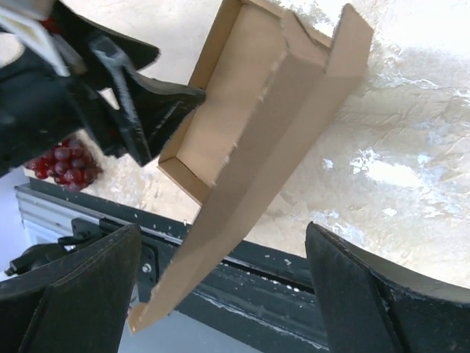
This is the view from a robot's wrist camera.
**Question:** Are the gripper's fingertips right or left of the cardboard located at (277, 79) from this viewpoint?
**Answer:** left

**Question:** On the image's horizontal axis, does the black arm mount located at (23, 108) fall left or right of the cardboard located at (277, 79)?
**Answer:** left

**Question:** Which way, closer to the camera or farther from it, must the cardboard located at (277, 79) be carried to arrive at the black arm mount located at (23, 108)?
**Answer:** farther

